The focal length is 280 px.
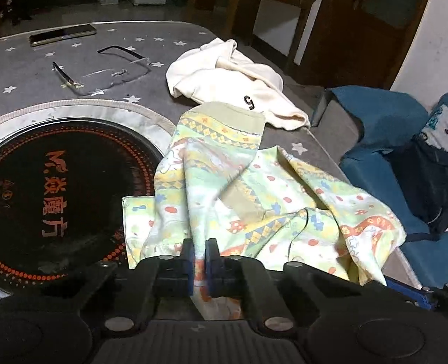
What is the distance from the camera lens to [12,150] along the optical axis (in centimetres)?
24.7

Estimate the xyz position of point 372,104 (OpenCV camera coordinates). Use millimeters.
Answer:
(591, -298, 937)

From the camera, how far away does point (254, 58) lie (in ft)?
8.13

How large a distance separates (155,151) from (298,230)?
177 millimetres

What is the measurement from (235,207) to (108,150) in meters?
0.16

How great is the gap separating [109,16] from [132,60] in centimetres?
326.7

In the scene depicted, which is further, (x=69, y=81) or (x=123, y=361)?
(x=69, y=81)

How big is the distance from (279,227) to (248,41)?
117.76 inches

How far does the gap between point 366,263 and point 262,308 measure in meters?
0.16

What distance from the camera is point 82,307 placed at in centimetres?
6.1

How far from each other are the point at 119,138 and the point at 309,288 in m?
0.28

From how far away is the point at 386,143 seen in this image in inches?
38.95

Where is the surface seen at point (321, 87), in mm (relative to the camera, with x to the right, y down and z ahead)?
(897, -850, 2271)

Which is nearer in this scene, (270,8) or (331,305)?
(331,305)

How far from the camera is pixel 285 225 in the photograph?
20.0cm

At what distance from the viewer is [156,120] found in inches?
13.12

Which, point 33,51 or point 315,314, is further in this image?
point 33,51

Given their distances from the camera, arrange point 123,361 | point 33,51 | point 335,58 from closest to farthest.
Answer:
point 123,361, point 33,51, point 335,58

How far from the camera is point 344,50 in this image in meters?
1.93

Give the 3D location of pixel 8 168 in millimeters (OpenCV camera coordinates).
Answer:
(-232, -14, 230)

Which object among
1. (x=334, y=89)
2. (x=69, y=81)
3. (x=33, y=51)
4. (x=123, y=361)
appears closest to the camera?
(x=123, y=361)

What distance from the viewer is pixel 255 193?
0.792ft

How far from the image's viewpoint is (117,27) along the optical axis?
0.57 meters
